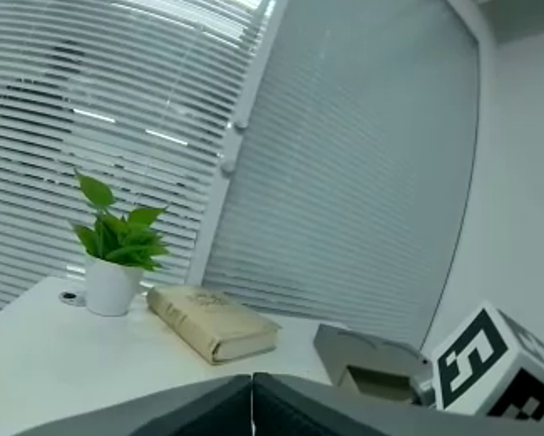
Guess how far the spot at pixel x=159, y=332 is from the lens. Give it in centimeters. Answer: About 35.2 cm
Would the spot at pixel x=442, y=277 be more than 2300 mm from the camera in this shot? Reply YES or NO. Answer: NO
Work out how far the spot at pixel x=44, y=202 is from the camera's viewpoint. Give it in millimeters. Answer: About 404 mm
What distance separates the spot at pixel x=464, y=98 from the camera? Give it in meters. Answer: About 1.034 m
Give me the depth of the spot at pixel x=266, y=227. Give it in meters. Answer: About 0.627 m
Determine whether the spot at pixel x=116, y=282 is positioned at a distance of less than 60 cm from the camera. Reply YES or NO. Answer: YES
